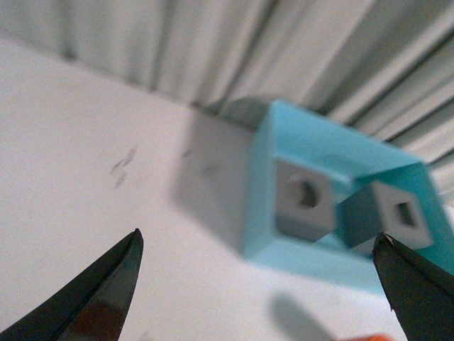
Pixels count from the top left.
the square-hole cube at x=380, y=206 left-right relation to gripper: right
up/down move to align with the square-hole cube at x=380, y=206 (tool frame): 7.0in down
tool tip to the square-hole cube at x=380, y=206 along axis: 10.1in
